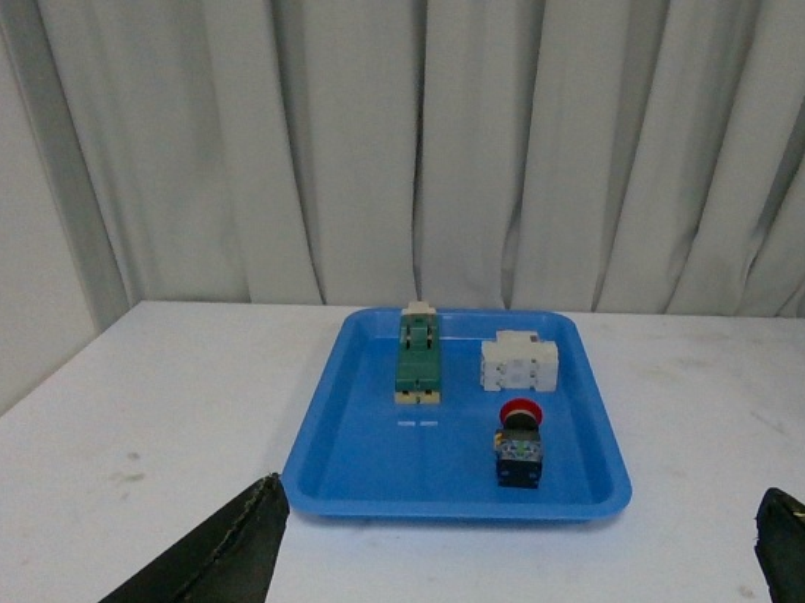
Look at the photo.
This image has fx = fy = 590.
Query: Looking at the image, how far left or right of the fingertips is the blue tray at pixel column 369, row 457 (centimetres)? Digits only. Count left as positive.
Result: 8.6
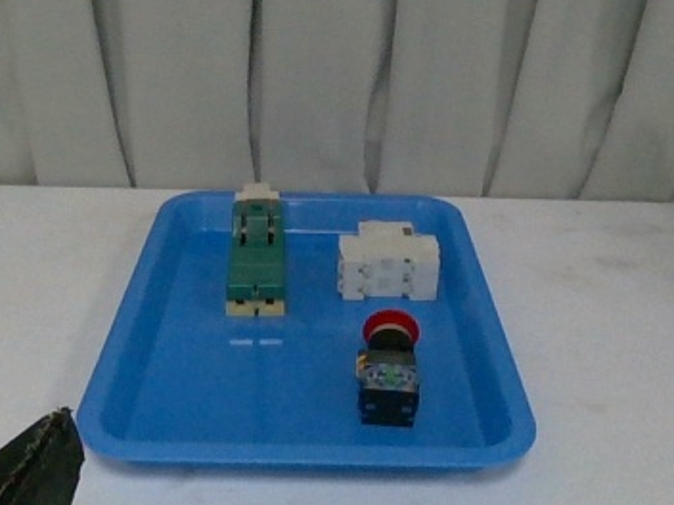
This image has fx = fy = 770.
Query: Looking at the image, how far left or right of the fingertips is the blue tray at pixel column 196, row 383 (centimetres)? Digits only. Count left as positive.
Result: 8.3
